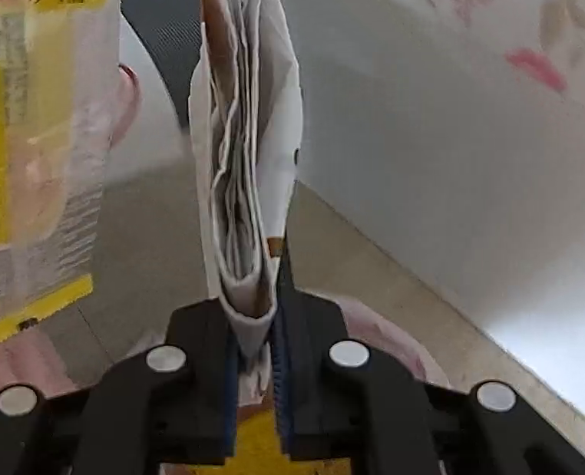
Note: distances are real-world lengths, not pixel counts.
<question>I'm wondering how far point column 242, row 169 is from point column 364, row 111. Answer in a sentence.</question>
<answer>A straight line from point column 364, row 111 to point column 242, row 169 would be 58 cm long.</answer>
<question>I'm wondering how far point column 290, row 305 is from point column 398, row 460. Answer in a sentence.</question>
<answer>A straight line from point column 398, row 460 to point column 290, row 305 would be 4 cm long.</answer>
<question>I'm wondering how far point column 560, row 163 is from point column 411, row 295. Answer in a sentence.</question>
<answer>A straight line from point column 411, row 295 to point column 560, row 163 would be 35 cm long.</answer>
